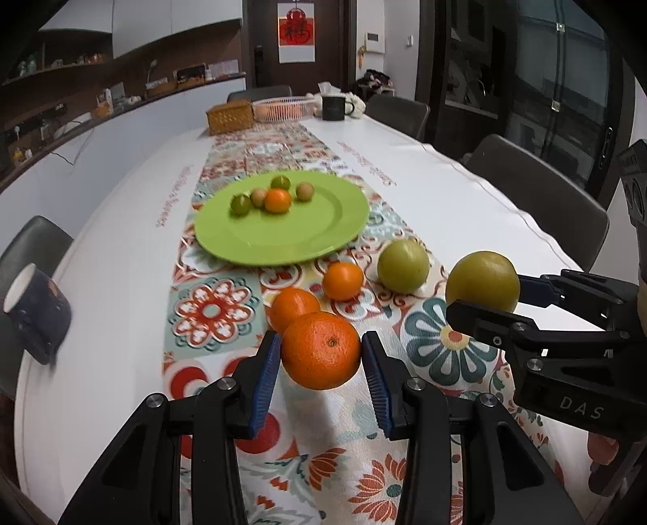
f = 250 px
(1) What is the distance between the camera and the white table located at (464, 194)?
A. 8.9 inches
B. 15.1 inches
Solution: B. 15.1 inches
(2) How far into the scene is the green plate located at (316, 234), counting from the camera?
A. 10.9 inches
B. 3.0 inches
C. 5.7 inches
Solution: A. 10.9 inches
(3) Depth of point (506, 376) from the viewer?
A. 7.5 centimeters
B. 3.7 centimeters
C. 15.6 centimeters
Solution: C. 15.6 centimeters
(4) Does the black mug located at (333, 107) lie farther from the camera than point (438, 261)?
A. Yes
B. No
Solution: A. Yes
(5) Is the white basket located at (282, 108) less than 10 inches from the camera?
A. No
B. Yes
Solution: A. No
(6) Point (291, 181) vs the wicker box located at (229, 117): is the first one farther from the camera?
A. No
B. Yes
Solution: A. No
